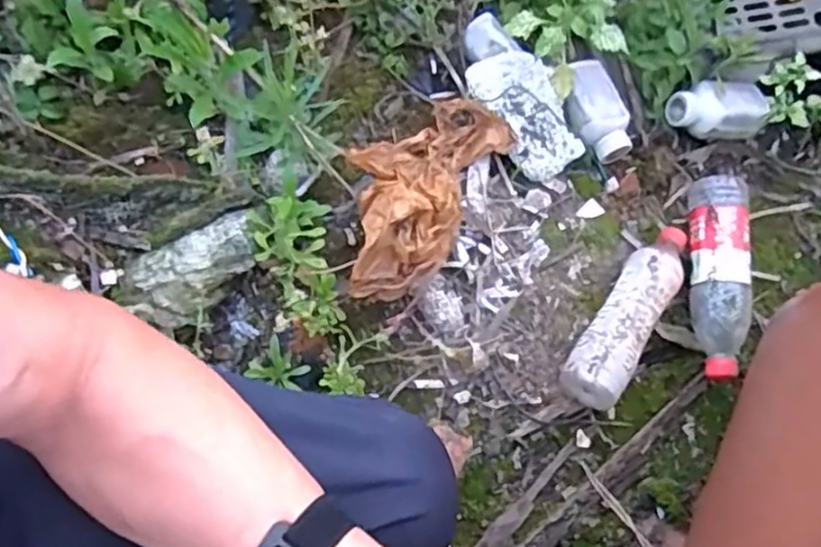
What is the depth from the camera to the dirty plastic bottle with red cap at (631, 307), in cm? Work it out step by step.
Opposite edges: (681, 229), (577, 402)
Physical size across the line of sight ≈ 22.1 cm
Size in pixels = √((681 - 577)² + (402 - 229)²) = 202 px
Focal length ≈ 700 px
Depth = focal length × physical size / size in pixels = 700 × 22.1 / 202 = 76.6 cm
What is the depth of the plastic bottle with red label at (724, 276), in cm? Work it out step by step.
Opposite edges: (719, 174), (721, 379)
Physical size across the line of sight ≈ 23.1 cm
Size in pixels = √((721 - 719)² + (379 - 174)²) = 205 px
Depth = focal length × physical size / size in pixels = 700 × 23.1 / 205 = 78.9 cm
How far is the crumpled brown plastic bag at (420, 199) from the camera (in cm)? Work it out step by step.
Opposite edges: (471, 99), (353, 298)
Physical size across the line of sight ≈ 24.5 cm
Size in pixels = √((471 - 353)² + (298 - 99)²) = 231 px
Depth = focal length × physical size / size in pixels = 700 × 24.5 / 231 = 74.2 cm
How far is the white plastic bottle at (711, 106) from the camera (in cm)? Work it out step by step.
Opposite edges: (664, 109), (769, 109)
Physical size across the line of sight ≈ 12.8 cm
Size in pixels = 769 - 664 = 105 px
Depth = focal length × physical size / size in pixels = 700 × 12.8 / 105 = 85.3 cm
